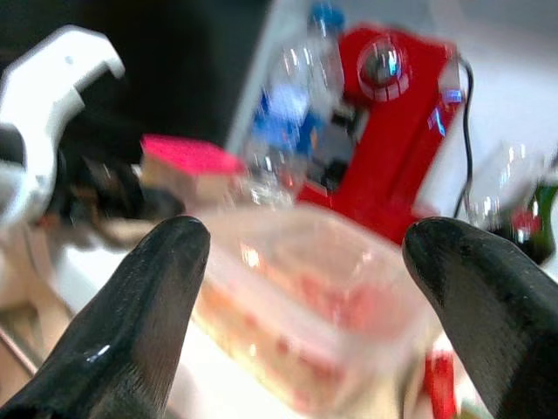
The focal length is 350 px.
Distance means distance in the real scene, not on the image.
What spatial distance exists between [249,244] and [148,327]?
0.18m

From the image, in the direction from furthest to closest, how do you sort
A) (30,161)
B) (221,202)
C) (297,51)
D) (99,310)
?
(221,202), (297,51), (30,161), (99,310)

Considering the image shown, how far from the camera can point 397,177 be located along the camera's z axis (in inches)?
19.35

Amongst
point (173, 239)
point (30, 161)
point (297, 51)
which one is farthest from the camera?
point (297, 51)

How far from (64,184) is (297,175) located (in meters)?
0.17

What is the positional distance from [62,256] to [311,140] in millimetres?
202

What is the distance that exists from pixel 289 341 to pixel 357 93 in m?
0.42

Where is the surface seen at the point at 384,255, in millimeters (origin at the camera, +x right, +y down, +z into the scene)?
(90, 42, 297)

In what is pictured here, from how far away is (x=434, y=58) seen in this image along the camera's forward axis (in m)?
0.45

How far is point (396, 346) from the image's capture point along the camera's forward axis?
163 millimetres

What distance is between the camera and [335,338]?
15.6cm

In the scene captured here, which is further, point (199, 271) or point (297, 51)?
point (297, 51)

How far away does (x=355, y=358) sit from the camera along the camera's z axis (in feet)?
0.49

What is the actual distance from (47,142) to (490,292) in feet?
0.68

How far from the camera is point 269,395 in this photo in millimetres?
179

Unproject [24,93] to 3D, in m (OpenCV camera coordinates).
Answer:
(-0.136, -0.060, 0.188)

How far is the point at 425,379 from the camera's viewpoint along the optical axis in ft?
0.61

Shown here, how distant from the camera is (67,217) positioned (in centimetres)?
21.3

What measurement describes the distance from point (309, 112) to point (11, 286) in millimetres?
303

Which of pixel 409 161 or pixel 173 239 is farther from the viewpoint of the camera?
pixel 409 161

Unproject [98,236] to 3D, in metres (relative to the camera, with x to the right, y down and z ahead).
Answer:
(-0.132, 0.023, 0.257)

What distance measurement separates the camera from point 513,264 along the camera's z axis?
6.6 cm

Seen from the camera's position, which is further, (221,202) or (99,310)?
(221,202)
